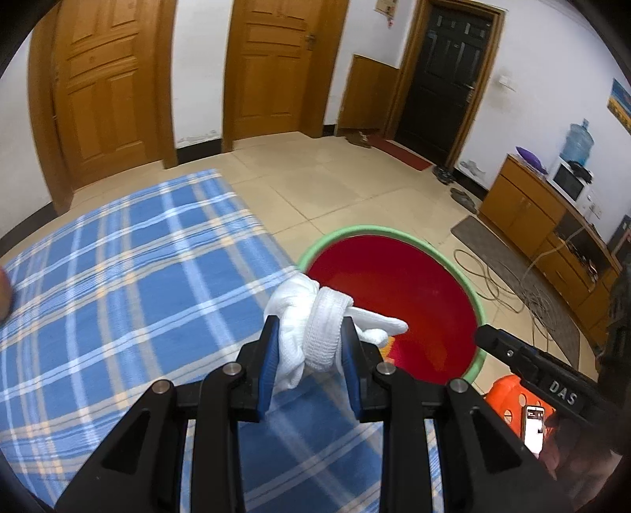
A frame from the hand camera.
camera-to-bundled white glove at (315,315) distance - 4.4 in.
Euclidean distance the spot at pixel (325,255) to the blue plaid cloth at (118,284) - 9.7 in.
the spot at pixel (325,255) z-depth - 12.1 in.
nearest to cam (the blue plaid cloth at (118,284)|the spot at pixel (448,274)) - The blue plaid cloth at (118,284).
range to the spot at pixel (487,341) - 5.5 in.
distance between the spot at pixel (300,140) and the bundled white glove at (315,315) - 85.0 in.
